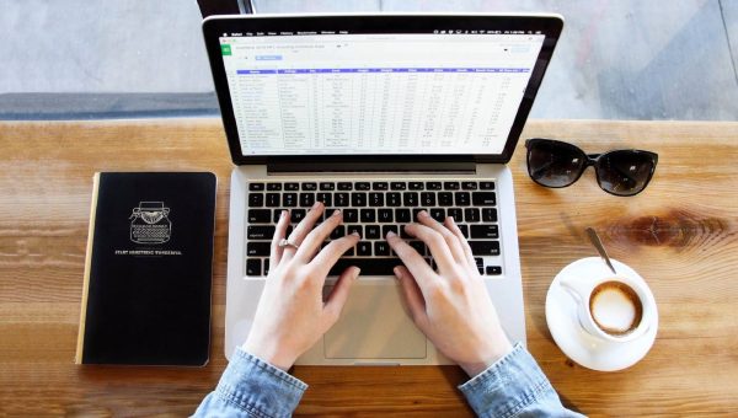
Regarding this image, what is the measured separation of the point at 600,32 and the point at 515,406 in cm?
128

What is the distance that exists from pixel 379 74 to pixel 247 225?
30 centimetres

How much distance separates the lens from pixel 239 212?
31.9 inches

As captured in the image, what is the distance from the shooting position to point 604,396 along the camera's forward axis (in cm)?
76

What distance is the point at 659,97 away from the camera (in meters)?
1.55

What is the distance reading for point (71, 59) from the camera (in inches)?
61.4

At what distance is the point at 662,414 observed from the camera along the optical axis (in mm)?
762

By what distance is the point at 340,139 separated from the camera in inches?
30.7

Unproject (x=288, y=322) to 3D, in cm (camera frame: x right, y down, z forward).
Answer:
(-10, 15, 72)

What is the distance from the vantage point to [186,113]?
150cm

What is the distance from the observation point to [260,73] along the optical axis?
0.67 metres

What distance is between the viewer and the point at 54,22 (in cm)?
159

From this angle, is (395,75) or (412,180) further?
(412,180)

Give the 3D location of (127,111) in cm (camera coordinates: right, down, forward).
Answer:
(-65, -26, 149)

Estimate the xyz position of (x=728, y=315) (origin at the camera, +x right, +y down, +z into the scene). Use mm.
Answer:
(519, 153, 801)

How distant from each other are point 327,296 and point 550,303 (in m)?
0.31

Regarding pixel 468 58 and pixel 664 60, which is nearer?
pixel 468 58

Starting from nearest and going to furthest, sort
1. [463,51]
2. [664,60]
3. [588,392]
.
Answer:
[463,51] < [588,392] < [664,60]

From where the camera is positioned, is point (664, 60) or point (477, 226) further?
point (664, 60)

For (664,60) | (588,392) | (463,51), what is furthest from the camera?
(664,60)

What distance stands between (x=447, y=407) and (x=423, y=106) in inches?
16.0

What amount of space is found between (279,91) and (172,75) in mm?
984

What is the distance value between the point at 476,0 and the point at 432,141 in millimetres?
1014
